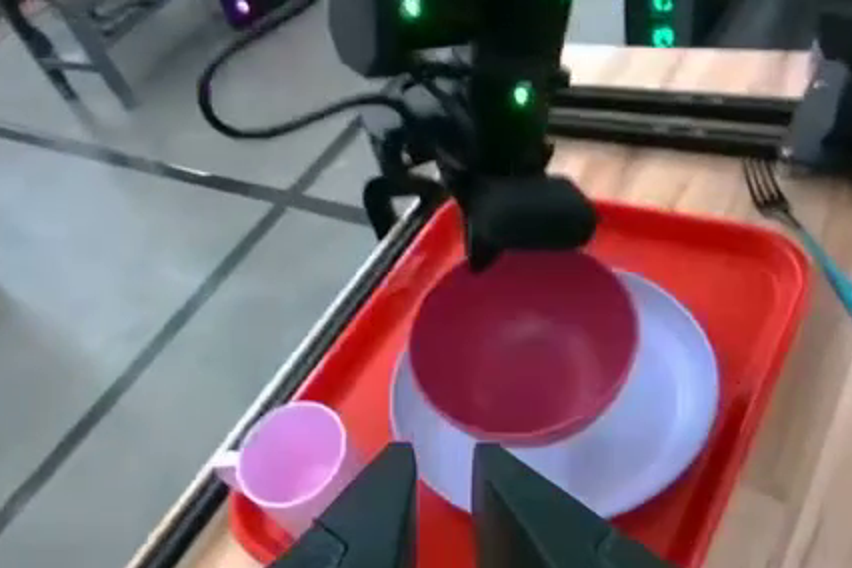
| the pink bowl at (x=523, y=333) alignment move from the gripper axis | 8.3 centimeters to the right / 8.1 centimeters down |
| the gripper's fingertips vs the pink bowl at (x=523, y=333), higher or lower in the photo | lower |
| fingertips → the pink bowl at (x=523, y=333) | 37.1 centimeters |
